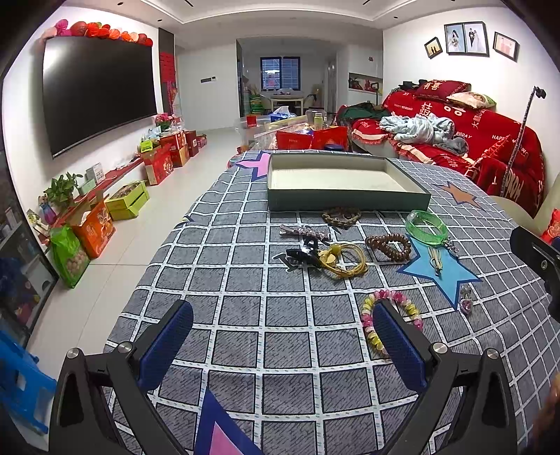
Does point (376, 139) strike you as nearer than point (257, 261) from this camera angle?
No

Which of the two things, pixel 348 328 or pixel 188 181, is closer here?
pixel 348 328

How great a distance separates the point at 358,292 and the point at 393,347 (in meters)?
0.126

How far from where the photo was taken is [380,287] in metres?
0.206

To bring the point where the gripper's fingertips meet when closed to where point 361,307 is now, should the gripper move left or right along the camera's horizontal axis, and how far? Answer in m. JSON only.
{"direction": "right", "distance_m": 0.074}

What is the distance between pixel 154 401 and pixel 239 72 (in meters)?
5.439

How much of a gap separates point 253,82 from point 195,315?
6.292m

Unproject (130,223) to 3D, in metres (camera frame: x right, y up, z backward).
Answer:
(-1.181, 0.127, -1.377)

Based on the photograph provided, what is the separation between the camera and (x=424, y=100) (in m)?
1.655

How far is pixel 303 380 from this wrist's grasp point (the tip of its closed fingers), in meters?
0.072

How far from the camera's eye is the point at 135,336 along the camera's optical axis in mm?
157

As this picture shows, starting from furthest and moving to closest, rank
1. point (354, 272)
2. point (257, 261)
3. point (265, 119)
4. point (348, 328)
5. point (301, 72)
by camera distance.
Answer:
1. point (301, 72)
2. point (265, 119)
3. point (257, 261)
4. point (354, 272)
5. point (348, 328)

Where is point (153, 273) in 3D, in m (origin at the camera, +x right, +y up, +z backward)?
(-0.154, -0.041, -0.223)

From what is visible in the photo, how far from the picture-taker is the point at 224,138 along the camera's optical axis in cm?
359.0

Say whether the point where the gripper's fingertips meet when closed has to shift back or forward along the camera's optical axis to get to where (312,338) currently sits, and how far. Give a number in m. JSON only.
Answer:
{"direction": "forward", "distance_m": 0.035}

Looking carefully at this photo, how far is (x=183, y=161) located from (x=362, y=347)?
2.801 m

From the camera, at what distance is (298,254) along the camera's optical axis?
23.6cm

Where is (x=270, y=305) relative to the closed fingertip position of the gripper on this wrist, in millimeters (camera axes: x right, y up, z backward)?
(-11, -27, -64)

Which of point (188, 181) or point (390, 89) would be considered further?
point (390, 89)

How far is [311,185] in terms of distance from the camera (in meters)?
0.399

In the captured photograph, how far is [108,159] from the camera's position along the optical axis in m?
1.557

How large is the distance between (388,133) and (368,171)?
158.3 cm

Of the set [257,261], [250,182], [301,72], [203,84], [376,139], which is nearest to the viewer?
[257,261]

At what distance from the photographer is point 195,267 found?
0.771 feet

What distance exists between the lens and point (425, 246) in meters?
0.256

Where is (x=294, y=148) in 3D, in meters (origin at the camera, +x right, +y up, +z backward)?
(0.053, 0.396, -0.879)

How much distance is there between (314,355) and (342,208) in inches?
9.12
